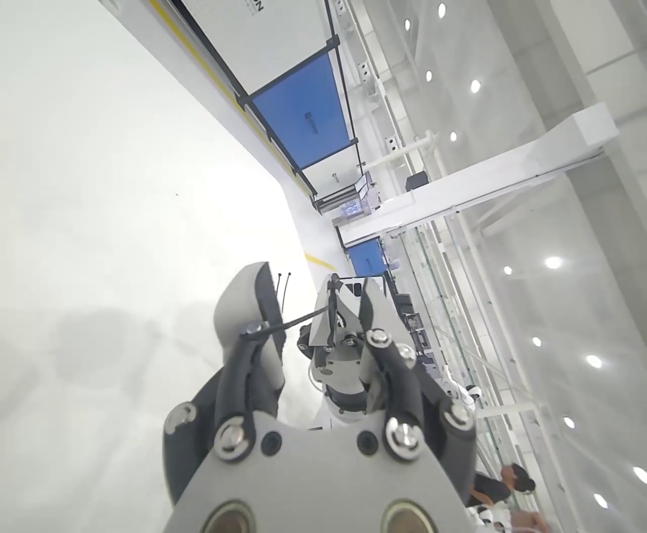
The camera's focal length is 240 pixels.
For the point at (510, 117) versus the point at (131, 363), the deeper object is the point at (510, 117).
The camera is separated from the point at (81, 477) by 0.4 ft.
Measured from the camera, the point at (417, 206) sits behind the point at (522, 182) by 2.2 ft.
